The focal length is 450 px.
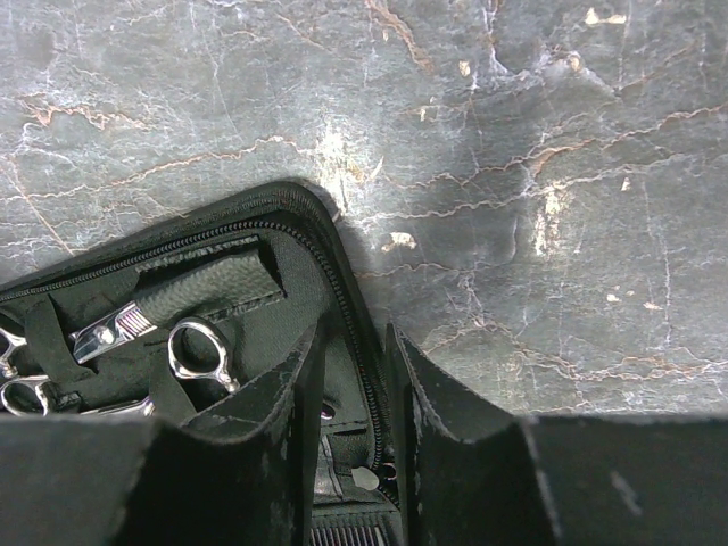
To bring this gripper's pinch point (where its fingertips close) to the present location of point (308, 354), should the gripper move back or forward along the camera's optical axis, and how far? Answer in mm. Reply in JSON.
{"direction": "back", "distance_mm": 33}

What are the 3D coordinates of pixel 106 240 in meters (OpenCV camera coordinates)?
(-0.098, -0.013, 0.170)

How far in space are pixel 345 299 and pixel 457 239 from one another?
4.0 cm

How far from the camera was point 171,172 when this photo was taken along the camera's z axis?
15.2 centimetres

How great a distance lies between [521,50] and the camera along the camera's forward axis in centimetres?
11.4

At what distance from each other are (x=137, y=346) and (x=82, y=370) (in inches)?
1.26

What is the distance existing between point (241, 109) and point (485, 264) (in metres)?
0.09

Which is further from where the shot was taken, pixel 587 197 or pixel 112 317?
pixel 112 317

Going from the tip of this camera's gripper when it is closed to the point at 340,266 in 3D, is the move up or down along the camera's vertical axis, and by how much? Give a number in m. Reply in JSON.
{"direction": "up", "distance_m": 0.023}

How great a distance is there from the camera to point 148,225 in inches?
6.39

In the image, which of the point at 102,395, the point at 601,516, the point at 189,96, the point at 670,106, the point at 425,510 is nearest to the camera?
the point at 601,516

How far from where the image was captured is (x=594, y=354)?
13.7 centimetres

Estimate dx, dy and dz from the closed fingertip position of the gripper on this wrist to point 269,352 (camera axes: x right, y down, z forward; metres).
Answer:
(-0.031, 0.007, 0.009)

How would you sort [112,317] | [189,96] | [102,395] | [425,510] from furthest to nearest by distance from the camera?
[102,395] > [112,317] > [189,96] > [425,510]

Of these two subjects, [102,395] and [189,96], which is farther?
[102,395]

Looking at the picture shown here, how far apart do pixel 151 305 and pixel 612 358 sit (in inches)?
6.03

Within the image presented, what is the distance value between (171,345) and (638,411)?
15.9cm

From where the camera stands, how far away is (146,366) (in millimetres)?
177

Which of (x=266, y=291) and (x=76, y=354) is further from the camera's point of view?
(x=76, y=354)

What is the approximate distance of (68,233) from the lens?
174mm

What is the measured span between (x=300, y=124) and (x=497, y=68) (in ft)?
0.19

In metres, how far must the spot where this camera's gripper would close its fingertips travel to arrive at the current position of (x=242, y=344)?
0.04

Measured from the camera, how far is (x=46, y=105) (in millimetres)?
155

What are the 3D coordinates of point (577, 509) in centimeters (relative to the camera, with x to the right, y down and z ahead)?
(1.5, 1.6, 3.0)

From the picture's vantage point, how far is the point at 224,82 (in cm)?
13.6

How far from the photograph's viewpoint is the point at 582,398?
0.14 m

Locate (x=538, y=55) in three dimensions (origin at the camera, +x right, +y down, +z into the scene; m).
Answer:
(0.045, -0.056, 0.113)
